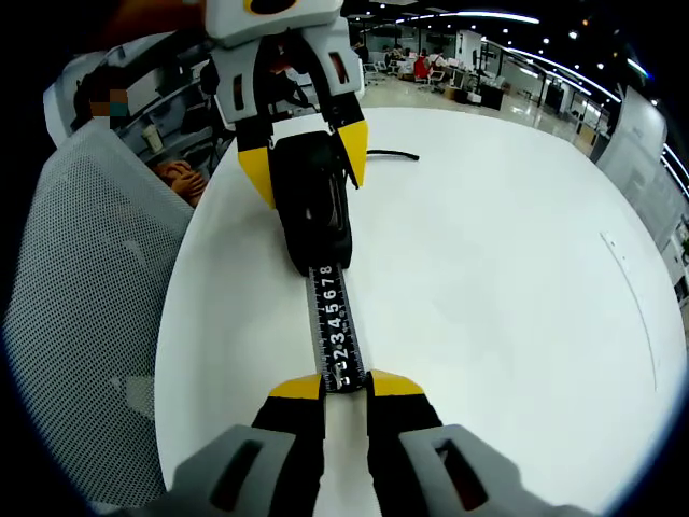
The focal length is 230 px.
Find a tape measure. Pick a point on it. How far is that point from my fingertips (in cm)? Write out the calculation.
Where the fingertips would meet: pixel (355, 369), depth ≈ 12.5 cm
Tape measure: pixel (342, 372), depth ≈ 11.4 cm
Ahead = object depth - fingertip depth = 11.4 - 12.5 = -1.1 cm
Right of the fingertips ≈ -0.7 cm
Down from the fingertips ≈ -0.4 cm
Total distance = √(ahead² + right² + down²) = √((-1.1)² + (-0.7)² + (-0.4)²) = 1.4 cm
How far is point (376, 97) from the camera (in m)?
3.038
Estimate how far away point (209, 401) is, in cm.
11.4
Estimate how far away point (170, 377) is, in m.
0.120
